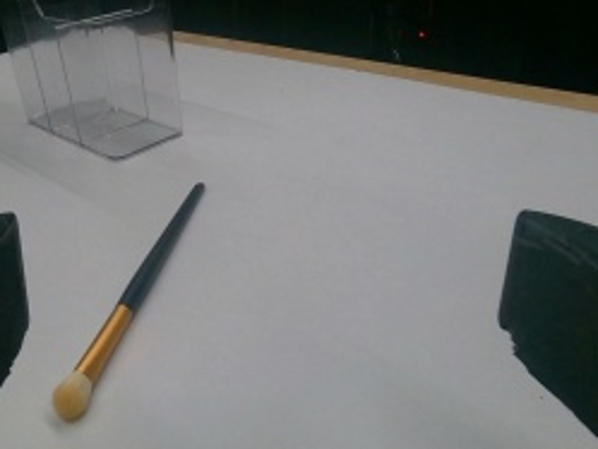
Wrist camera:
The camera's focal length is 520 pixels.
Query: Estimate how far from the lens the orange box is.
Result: Not in this picture.
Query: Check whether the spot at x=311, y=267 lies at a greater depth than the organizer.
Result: No.
